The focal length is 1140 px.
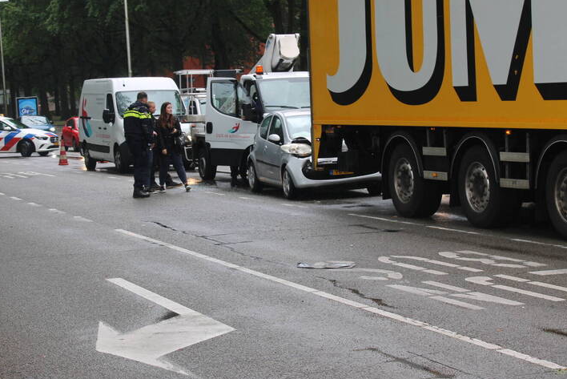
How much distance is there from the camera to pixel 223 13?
51945mm

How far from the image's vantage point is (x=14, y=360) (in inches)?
290

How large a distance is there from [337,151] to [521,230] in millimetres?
4367

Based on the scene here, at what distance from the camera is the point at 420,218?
51.4 feet

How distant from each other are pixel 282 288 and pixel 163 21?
151 ft

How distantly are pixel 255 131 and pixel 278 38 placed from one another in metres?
3.37

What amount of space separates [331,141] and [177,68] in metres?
41.2

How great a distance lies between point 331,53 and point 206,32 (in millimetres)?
37422

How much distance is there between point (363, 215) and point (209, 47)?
45.2 m

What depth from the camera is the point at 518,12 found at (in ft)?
41.4

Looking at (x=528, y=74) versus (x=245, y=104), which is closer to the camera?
(x=528, y=74)

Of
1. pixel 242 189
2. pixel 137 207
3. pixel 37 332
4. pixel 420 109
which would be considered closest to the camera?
pixel 37 332

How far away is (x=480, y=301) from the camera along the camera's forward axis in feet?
29.3

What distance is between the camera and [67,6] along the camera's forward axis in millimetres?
59400

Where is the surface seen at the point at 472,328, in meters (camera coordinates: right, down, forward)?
(1.30, 0.95, 7.89)

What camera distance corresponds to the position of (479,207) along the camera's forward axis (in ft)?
45.9

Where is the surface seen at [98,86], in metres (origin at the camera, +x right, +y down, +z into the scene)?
(-5.00, -2.79, 30.55)

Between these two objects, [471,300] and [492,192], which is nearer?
[471,300]

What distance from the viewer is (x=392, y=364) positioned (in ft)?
22.6

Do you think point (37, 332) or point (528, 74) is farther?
point (528, 74)

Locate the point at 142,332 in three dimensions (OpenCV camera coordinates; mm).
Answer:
(-1007, 1022, 8144)

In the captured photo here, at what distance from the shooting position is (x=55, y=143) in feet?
141

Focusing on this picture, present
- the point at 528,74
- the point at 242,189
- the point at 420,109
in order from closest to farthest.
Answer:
the point at 528,74 < the point at 420,109 < the point at 242,189
